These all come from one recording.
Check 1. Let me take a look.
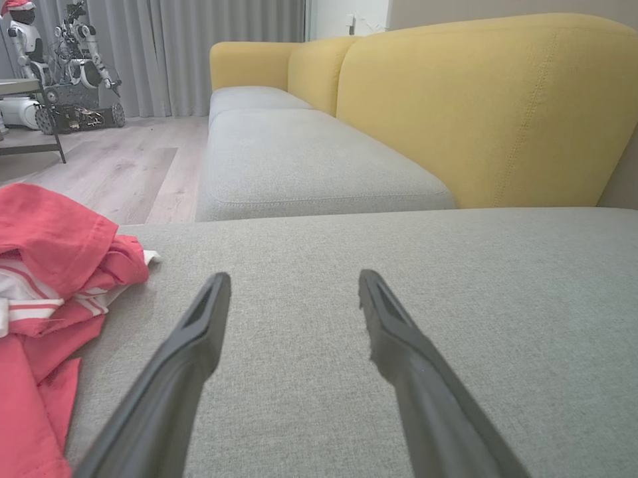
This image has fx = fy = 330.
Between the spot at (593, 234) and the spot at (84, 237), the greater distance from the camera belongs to the spot at (593, 234).
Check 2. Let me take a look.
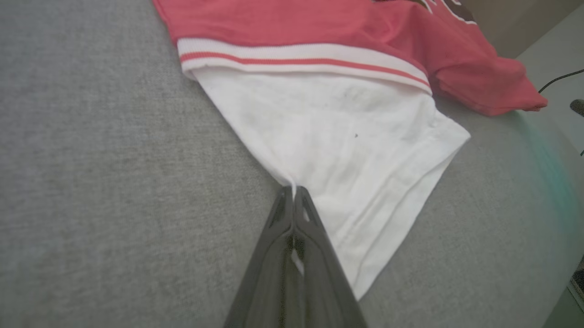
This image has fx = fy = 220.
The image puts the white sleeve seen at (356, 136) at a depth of 5 inches.
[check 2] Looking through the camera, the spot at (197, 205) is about 3 inches away.
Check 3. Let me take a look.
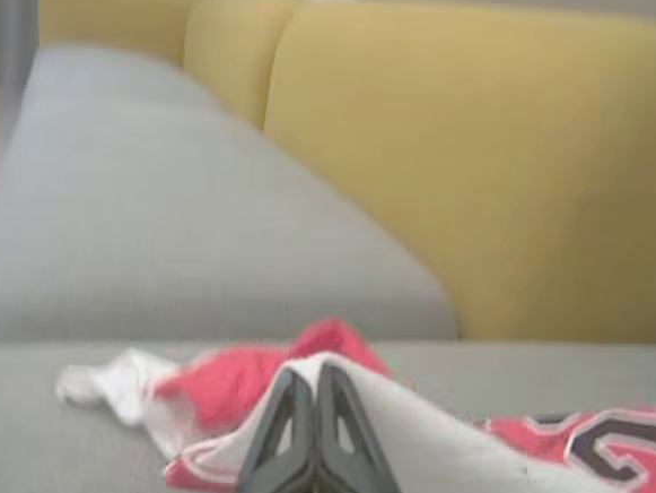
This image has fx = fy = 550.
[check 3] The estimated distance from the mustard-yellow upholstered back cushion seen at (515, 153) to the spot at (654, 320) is 12 inches.
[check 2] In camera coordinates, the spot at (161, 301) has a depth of 3 inches.
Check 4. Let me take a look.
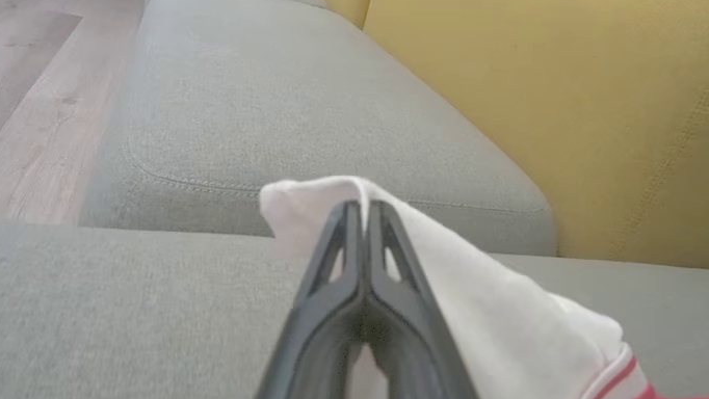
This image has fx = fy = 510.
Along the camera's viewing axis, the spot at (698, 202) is 25 inches out.
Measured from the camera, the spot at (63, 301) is 11 inches away.
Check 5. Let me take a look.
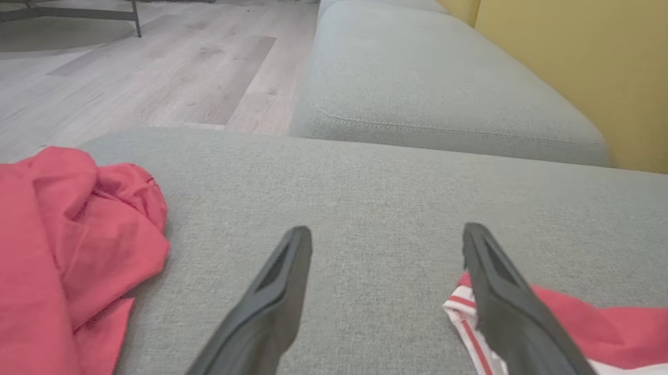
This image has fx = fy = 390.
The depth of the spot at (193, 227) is 12 inches.
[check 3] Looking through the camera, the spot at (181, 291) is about 21 inches away.
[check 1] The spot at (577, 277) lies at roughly 14 inches from the camera.
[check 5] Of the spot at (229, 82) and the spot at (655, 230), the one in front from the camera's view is the spot at (655, 230).
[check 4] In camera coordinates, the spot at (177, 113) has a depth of 22 inches.
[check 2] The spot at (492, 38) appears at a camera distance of 22 inches.
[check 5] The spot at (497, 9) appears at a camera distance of 50 inches.
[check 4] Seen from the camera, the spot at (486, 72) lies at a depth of 36 inches.
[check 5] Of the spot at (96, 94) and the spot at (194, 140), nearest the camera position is the spot at (194, 140).
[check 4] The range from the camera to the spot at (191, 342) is 10 inches.
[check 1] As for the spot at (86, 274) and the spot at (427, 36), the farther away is the spot at (427, 36).
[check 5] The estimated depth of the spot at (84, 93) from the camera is 56 inches.
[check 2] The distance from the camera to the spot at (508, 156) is 8 inches.
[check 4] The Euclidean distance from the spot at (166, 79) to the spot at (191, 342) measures 19 inches.
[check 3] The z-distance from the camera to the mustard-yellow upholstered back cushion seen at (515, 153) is 28 inches.
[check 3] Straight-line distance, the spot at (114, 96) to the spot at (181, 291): 38 inches.
